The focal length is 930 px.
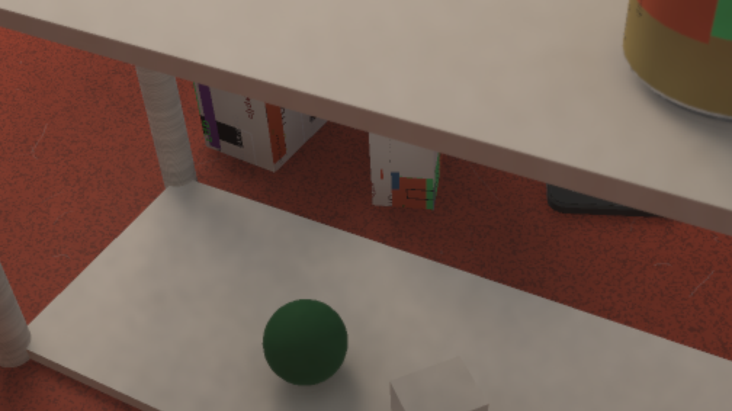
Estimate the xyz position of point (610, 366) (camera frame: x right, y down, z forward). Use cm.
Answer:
(12.5, 8.2, 47.8)

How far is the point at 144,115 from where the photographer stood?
67.2 centimetres

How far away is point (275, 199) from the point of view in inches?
23.54

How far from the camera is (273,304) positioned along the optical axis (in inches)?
20.51

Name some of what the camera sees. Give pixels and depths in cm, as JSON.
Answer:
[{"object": "ball", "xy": [305, 342], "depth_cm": 45.1}]

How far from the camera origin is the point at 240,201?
586 millimetres

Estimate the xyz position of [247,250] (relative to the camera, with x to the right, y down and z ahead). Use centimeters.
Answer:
(-7.0, 2.6, 55.3)

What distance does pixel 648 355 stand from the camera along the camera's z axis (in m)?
0.483

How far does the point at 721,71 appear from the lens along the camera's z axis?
24.6cm

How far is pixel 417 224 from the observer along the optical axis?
1.885 ft

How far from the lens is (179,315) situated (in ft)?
1.700
